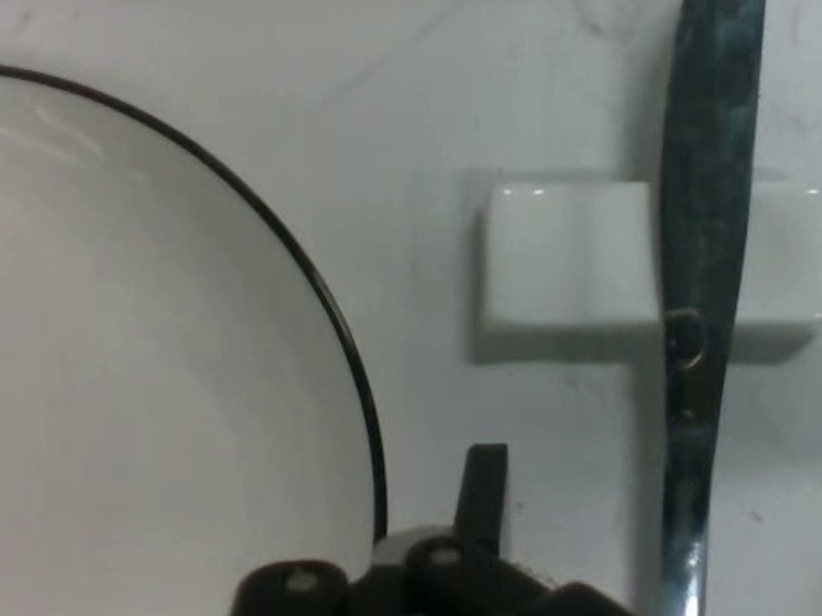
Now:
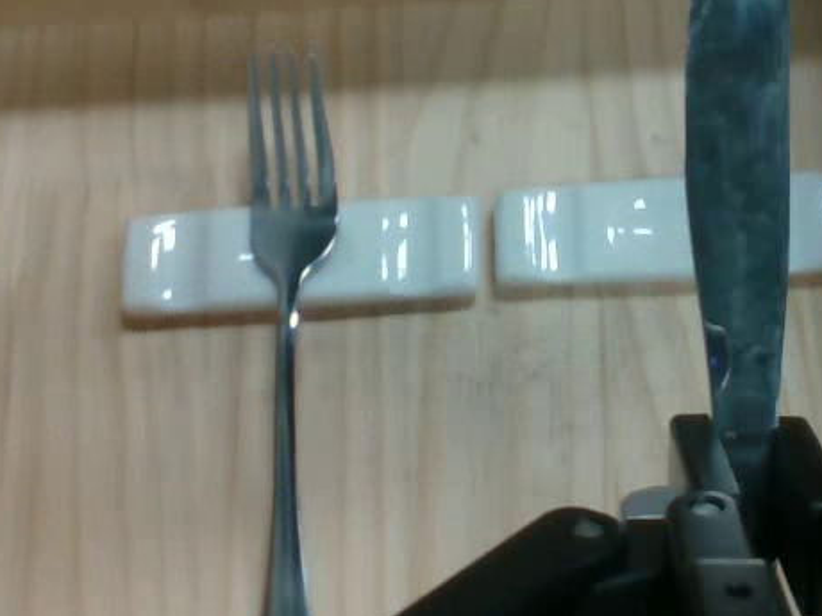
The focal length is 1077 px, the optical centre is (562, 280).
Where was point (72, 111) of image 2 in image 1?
out of view
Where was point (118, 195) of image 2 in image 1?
out of view
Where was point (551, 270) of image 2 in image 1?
out of view
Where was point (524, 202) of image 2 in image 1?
out of view
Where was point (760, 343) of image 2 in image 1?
moved
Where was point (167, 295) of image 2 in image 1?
out of view
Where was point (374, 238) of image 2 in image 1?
out of view
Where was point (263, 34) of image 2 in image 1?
out of view
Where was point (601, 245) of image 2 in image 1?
out of view
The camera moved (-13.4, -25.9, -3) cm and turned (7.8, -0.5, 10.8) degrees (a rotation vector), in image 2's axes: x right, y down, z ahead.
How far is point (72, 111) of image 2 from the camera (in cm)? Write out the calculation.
In image 1: out of view, so can't triangulate
Depth ~ 37.7 cm
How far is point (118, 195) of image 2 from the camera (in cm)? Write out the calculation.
In image 1: out of view, so can't triangulate
Depth ~ 36.7 cm
